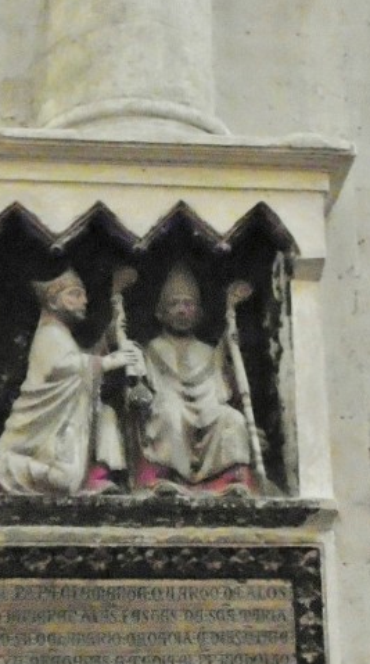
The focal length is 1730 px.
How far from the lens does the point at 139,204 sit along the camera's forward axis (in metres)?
5.63

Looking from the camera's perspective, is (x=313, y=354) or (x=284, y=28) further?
(x=284, y=28)

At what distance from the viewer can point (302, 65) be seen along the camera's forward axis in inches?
266

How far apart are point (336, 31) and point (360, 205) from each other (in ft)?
2.28

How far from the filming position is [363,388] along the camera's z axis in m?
6.34

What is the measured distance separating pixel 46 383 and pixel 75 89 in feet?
4.34

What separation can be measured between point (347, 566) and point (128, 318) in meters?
1.15

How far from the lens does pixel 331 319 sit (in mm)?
6357

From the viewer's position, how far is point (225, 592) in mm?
5269

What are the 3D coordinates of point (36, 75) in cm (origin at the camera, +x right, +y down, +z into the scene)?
(-57, -99, 665)

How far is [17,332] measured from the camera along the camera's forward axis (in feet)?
18.7

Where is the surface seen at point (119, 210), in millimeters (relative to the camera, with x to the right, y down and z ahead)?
(-212, -397, 5611)

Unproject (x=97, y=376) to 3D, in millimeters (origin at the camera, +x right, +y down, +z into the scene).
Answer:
(-279, 142, 5504)

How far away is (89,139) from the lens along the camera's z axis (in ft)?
18.3

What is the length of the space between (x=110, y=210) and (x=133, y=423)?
0.70m

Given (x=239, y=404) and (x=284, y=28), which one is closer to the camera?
(x=239, y=404)

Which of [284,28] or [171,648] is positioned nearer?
[171,648]

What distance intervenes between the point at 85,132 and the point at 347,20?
2026mm

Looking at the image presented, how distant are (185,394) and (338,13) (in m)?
2.02

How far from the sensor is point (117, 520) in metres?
5.28

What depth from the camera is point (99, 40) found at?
20.6ft
